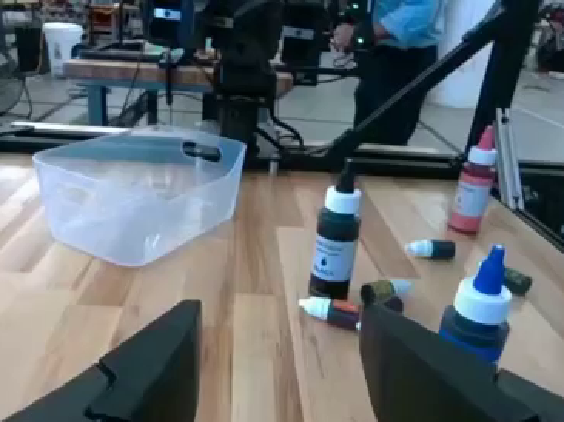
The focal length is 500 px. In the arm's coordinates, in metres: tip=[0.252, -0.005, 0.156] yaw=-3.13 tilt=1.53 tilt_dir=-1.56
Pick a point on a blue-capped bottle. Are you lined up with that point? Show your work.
Blue-capped bottle: at (473, 322)
Where the gripper would land, going straight down: below the image
Gap right in the image: about 0.112 m
Gap up in the image: about 0.130 m
Image right, in the arm's axes = (cos(yaw), sin(yaw)) = (cos(-3.13), sin(-3.13)) = (-1.000, -0.012)
Image up, in the arm's axes = (-sin(yaw), cos(yaw)) = (0.012, -1.000)
Move = gap right * image right + gap up * image up = 0.112 * (-1.000, -0.012) + 0.130 * (0.012, -1.000) = (-0.110, -0.131) m
New position = tip + move = (0.252, -0.005) + (-0.110, -0.131) = (0.142, -0.136) m
Length of the move = sqrt((-0.110)^2 + (-0.131)^2) = 0.171 m
Lined up (within 0.02 m)? 0.171 >= 0.02, so no
